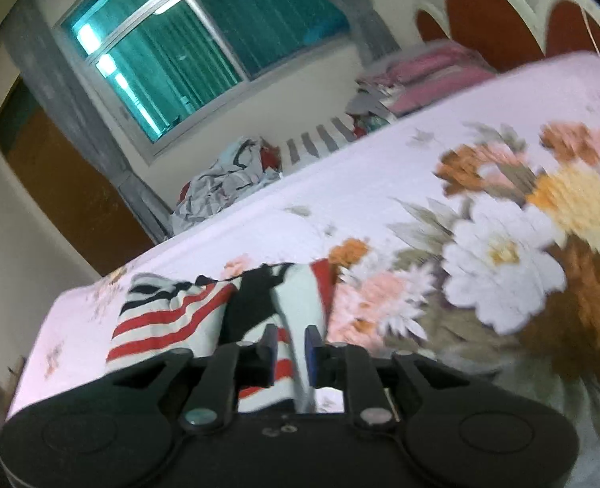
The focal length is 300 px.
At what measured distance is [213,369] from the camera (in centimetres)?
7.6

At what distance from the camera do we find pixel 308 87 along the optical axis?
164.8 cm

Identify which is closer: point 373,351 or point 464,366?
point 464,366

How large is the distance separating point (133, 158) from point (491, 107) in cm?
209.9

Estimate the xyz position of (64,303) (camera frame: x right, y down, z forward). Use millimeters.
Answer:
(-767, 181, 729)

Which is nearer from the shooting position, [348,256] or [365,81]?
[348,256]

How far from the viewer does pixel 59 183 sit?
1789mm

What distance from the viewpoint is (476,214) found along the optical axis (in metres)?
0.268

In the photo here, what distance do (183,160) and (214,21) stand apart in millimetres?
975

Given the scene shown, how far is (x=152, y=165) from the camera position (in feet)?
6.065

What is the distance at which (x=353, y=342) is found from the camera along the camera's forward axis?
24.1cm

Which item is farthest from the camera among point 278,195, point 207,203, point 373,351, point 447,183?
point 207,203

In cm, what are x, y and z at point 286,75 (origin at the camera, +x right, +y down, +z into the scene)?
(-7.7, -104.3, 162.1)

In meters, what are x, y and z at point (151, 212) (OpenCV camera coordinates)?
(-1.035, -0.231, 1.894)

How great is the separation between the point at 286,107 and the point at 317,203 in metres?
1.502

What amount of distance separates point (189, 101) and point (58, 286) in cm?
192.8

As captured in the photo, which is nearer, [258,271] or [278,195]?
[258,271]

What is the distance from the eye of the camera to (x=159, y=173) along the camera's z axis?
74.21 inches

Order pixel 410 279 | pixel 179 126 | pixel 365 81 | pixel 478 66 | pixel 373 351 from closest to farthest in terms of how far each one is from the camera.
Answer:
1. pixel 373 351
2. pixel 410 279
3. pixel 478 66
4. pixel 365 81
5. pixel 179 126

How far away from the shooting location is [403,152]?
1.389 feet

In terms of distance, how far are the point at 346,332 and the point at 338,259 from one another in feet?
0.324

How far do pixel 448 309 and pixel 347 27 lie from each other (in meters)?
1.923

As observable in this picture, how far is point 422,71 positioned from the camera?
817 millimetres
